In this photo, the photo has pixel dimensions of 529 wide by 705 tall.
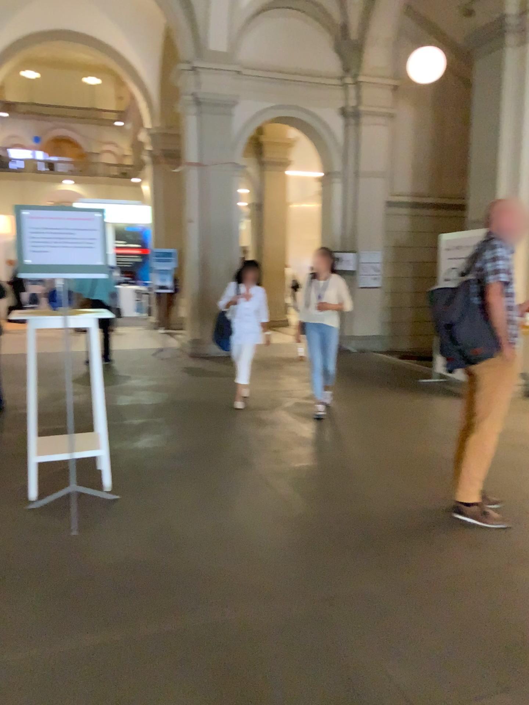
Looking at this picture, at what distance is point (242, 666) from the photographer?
2.17 m

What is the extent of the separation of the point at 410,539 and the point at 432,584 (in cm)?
45

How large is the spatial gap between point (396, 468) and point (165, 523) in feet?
5.90

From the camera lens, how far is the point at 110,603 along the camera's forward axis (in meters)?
2.56

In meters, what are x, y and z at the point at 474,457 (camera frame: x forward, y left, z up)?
(3.44, -1.23, -0.63)

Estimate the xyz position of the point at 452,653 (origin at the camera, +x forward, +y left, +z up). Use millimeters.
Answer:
(2246, -717, -1164)

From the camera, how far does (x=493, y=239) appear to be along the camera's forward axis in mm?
3369

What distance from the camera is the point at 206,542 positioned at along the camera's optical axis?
10.3 ft

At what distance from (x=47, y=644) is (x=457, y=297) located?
255cm

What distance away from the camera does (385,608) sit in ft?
8.32

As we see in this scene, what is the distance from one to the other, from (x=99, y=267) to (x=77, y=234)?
0.72ft

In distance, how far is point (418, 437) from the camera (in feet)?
16.4

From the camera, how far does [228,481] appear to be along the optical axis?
4020mm

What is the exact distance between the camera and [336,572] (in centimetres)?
283

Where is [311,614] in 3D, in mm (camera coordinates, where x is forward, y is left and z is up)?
(2496, -196, -1129)

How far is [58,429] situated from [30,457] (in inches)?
35.4

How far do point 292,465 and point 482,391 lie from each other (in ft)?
5.17

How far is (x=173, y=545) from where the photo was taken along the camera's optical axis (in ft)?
10.2
